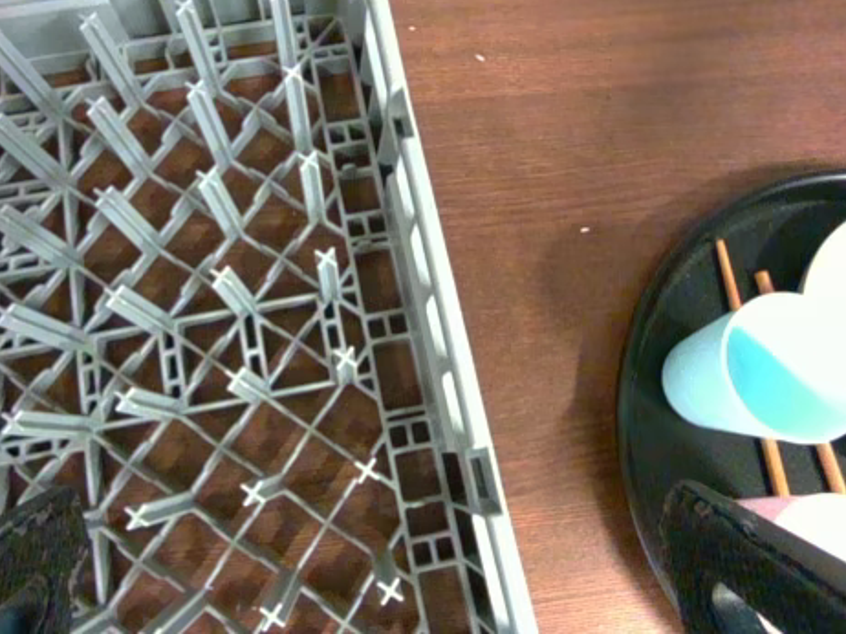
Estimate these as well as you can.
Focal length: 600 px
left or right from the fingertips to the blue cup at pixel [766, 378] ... Right.
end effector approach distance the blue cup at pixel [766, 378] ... 22 cm.
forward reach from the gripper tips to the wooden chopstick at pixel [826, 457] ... 22 cm.
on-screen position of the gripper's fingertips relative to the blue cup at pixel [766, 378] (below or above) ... Below.
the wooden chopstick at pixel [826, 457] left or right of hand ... Right.
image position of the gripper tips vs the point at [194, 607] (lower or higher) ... Higher.
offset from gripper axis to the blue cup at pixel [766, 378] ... Right: 22 cm, down: 12 cm.
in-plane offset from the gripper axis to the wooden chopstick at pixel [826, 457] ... Right: 28 cm, down: 18 cm.
